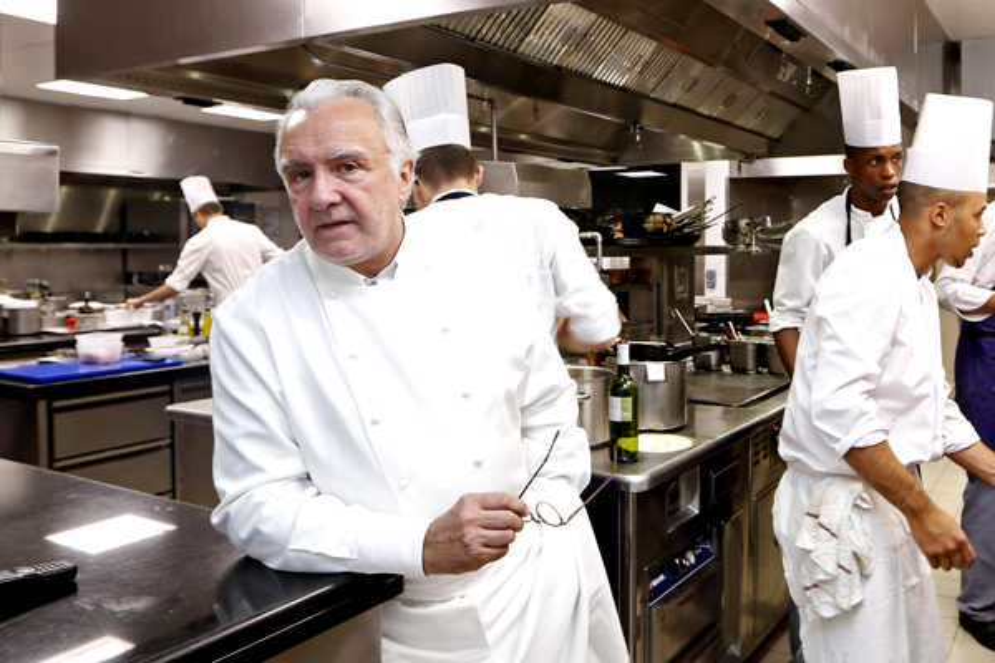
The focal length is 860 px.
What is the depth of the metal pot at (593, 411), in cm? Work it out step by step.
Endpoints: (588, 365), (605, 445)
Physical span: about 24.5 cm
Apparent span = sqrt((605 - 588)^2 + (445 - 365)^2) = 82 px
Distance from the camera = focal length * physical span / apparent span = 860 * 24.5 / 82 = 257.0 cm
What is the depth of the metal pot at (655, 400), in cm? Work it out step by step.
Endpoints: (659, 361), (659, 432)
Physical span: about 22.9 cm
Apparent span = 432 - 361 = 71 px
Distance from the camera = focal length * physical span / apparent span = 860 * 22.9 / 71 = 277.4 cm
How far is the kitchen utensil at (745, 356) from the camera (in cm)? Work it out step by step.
Endpoints: (743, 339), (743, 373)
Physical span: about 15.5 cm
Apparent span = 373 - 339 = 34 px
Distance from the camera = focal length * physical span / apparent span = 860 * 15.5 / 34 = 392.1 cm
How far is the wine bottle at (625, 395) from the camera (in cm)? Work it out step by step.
Endpoints: (622, 342), (624, 463)
Physical span: about 34.2 cm
Apparent span = sqrt((624 - 622)^2 + (463 - 342)^2) = 121 px
Distance from the camera = focal length * physical span / apparent span = 860 * 34.2 / 121 = 243.1 cm
